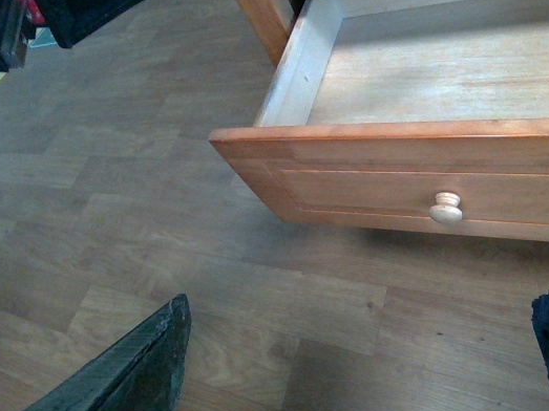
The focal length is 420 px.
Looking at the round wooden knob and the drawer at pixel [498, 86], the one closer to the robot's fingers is the round wooden knob.
